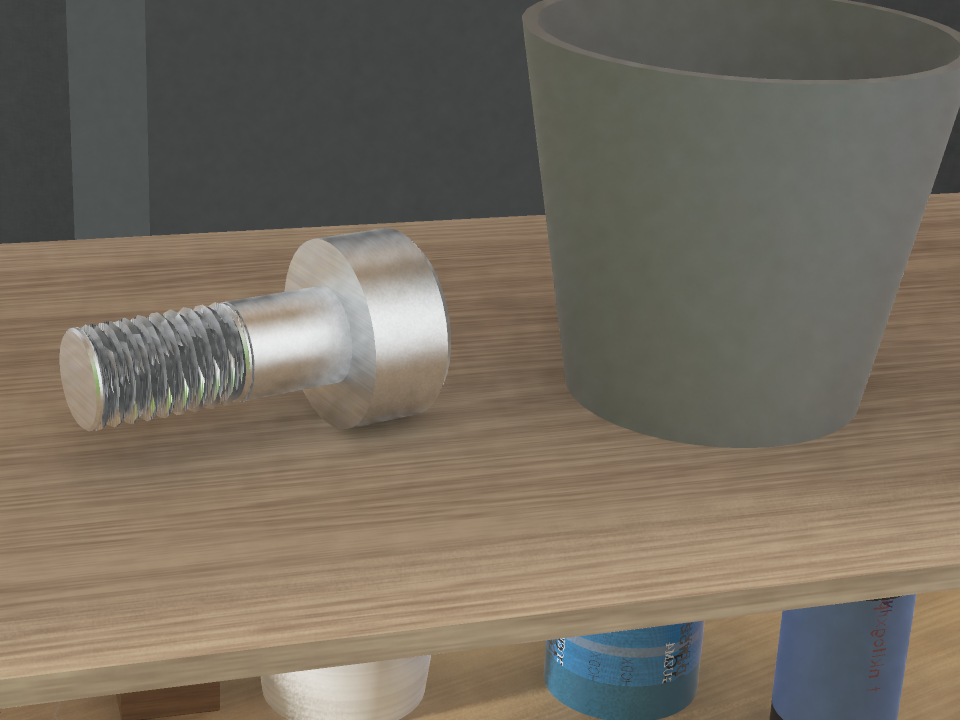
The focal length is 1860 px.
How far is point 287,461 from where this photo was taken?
356 mm

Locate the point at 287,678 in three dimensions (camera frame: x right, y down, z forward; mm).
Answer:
(-67, 111, 650)

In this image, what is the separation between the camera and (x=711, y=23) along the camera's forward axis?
16.18 inches

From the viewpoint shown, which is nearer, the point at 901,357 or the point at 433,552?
the point at 433,552

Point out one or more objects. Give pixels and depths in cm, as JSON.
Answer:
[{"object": "bolt", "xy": [308, 336], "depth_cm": 35.3}]

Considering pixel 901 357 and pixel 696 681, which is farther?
pixel 696 681

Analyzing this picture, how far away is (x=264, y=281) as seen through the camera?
44.8 cm

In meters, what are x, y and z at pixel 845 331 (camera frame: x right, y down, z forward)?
(0.072, -0.006, 0.364)

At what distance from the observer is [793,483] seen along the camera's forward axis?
1.171 ft

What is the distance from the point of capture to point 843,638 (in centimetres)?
62.1

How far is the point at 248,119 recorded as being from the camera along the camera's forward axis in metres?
1.40

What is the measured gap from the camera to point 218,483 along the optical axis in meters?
0.35

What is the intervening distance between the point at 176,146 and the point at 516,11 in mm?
315

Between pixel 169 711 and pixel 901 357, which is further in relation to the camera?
pixel 169 711

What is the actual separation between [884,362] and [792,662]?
0.24 meters

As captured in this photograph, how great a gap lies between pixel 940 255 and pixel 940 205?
0.154 ft

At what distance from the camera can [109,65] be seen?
1391 mm

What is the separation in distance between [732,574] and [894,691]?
1.108ft
